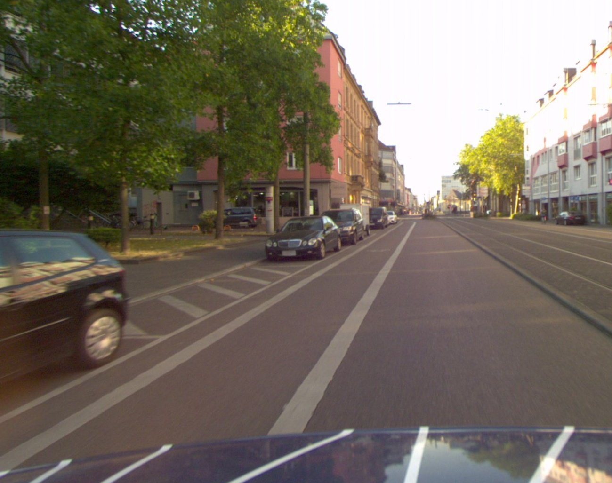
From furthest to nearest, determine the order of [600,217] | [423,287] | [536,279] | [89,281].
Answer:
[600,217] > [423,287] > [536,279] > [89,281]

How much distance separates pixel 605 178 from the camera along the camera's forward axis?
110 ft

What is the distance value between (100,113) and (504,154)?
235 feet

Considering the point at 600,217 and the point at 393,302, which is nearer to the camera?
the point at 393,302

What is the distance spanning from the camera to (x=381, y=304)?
764 centimetres

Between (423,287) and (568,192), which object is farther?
(568,192)

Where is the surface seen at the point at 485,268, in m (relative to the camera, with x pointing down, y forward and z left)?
(0.70, 9.77, -4.36)

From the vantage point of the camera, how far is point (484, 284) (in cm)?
792

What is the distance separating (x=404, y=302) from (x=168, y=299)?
483 cm

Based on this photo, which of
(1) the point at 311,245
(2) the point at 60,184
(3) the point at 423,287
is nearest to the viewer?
(3) the point at 423,287

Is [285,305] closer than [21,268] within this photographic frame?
No

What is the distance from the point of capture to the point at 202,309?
8489 mm

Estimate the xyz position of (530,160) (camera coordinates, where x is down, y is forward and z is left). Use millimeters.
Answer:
(-12527, 59777, -34837)

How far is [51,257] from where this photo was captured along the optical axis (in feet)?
16.4

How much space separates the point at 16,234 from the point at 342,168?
93.7 ft

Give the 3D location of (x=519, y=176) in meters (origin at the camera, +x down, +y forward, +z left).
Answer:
(-11.32, 68.63, -37.65)

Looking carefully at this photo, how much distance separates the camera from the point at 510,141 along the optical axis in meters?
64.4

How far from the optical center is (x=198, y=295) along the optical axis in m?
10.0

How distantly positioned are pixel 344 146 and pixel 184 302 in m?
33.3

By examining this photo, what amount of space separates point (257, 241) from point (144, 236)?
8.58 metres

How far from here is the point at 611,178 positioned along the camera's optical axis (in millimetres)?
31074

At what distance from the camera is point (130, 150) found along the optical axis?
47.3 ft

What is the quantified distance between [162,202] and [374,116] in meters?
39.3
